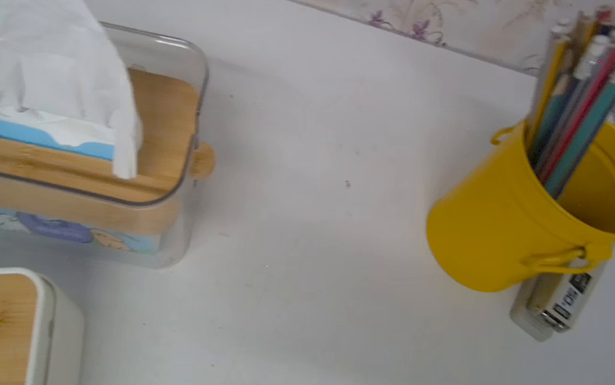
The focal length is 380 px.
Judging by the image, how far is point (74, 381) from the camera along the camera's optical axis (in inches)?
8.71

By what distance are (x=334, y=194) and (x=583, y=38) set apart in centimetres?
19.0

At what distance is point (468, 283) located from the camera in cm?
34.5

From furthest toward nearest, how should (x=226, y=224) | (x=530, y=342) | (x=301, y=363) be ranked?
(x=530, y=342), (x=226, y=224), (x=301, y=363)

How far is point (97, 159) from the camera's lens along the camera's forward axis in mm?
234

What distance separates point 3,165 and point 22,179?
2.5 cm

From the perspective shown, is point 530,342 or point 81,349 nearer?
point 81,349

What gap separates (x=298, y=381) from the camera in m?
0.273

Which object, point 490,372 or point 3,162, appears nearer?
point 3,162

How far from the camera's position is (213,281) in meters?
0.290

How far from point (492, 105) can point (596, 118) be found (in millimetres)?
231

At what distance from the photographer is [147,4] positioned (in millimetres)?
415

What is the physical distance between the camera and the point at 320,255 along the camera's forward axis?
1.073 ft

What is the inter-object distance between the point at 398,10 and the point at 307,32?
132mm

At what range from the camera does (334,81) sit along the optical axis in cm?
43.3

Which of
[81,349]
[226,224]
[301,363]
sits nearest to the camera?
[81,349]

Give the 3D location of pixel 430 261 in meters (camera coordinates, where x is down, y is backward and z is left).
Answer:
(0.059, -0.355, -0.106)

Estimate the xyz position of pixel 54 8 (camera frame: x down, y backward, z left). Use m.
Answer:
(-0.090, -0.190, 0.134)

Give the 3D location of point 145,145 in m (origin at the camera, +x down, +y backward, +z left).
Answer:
(-0.029, -0.243, 0.109)

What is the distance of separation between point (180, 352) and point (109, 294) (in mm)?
69

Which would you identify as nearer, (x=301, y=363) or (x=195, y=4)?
(x=301, y=363)

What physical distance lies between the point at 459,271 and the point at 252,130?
219 mm

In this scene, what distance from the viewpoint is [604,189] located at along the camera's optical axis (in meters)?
0.318
